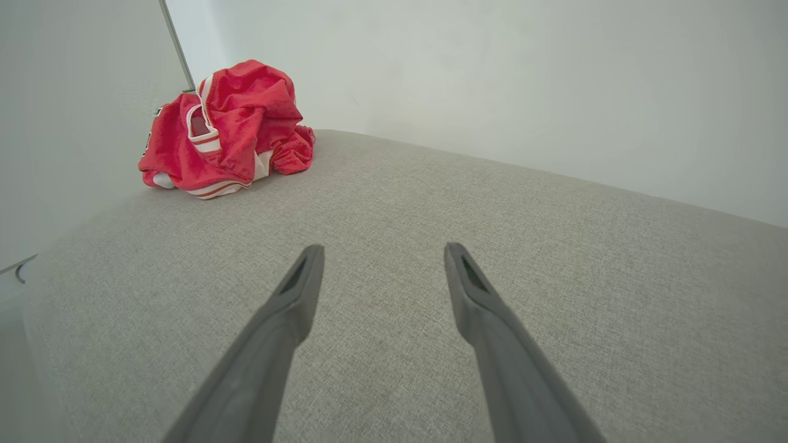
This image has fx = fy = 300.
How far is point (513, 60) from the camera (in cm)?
47.9
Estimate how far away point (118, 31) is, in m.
0.770
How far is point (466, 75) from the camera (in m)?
0.535
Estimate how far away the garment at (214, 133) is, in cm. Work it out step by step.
Actual size ≈ 18.9 cm
Edges: (142, 157), (296, 108)
Size in the image = √((296 - 142)² + (157 - 108)²) = 162 px
Depth = focal length · actual size / size in the image = 300 · 18.9 / 162 = 35.0 cm
